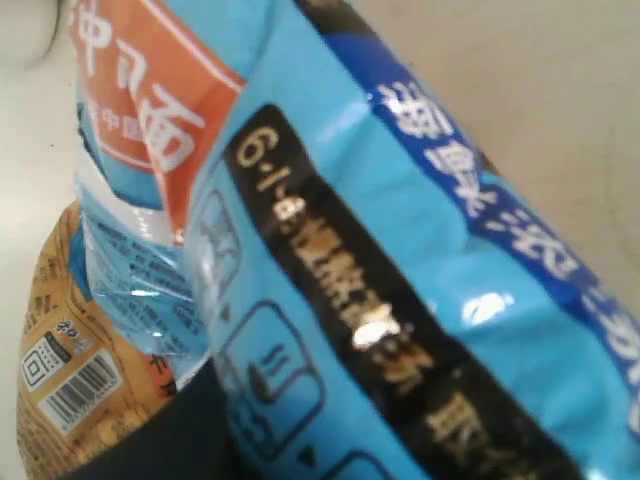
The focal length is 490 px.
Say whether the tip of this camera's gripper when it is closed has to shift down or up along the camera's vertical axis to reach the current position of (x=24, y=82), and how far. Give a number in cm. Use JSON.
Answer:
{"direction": "up", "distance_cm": 10.7}

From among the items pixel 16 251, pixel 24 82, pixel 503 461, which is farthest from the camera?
pixel 16 251

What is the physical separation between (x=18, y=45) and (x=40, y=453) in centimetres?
20.7

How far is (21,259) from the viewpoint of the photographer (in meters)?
0.344

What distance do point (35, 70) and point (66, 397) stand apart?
6.74 inches

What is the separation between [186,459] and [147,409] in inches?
4.75

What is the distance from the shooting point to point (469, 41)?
0.340 ft

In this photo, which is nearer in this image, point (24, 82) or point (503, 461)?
point (503, 461)

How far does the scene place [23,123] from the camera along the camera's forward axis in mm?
288

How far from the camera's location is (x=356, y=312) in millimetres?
61

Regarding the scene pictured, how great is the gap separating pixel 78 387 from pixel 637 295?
0.599 ft

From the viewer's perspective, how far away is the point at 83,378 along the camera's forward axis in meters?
0.186

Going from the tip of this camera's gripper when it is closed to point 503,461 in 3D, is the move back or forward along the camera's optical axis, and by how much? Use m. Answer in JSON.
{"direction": "back", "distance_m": 0.066}

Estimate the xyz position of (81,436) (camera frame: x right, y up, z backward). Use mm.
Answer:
(-85, -78, -179)

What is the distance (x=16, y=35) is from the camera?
0.266 metres

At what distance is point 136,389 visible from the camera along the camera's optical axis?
0.176 m

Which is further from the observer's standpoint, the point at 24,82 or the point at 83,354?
the point at 24,82

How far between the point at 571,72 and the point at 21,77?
0.935 ft

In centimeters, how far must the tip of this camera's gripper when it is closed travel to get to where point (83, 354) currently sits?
11.2

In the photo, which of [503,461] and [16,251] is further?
[16,251]

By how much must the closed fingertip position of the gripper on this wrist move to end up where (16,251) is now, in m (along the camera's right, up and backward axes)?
(-0.210, 0.009, -0.226)

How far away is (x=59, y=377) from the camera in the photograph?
0.620ft

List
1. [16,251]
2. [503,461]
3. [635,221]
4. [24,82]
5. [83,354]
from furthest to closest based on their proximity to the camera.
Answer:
1. [16,251]
2. [24,82]
3. [83,354]
4. [635,221]
5. [503,461]

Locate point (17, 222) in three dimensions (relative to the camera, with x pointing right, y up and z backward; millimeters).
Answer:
(-200, -2, -331)

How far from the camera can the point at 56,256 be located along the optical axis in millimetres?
204

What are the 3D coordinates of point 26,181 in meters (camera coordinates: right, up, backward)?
(-0.177, 0.023, -0.302)
